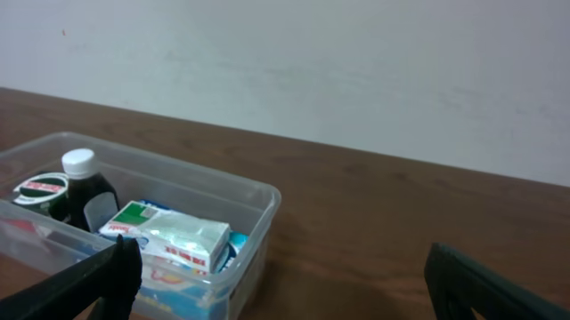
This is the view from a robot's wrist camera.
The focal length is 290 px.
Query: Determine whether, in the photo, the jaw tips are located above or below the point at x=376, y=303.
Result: above
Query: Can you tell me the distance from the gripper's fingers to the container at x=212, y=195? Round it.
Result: 0.25 m
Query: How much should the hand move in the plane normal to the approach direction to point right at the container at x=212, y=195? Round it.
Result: 0.08 m left, then 0.11 m down
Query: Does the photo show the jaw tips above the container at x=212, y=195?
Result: no
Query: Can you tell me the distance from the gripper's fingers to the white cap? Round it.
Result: 0.28 m
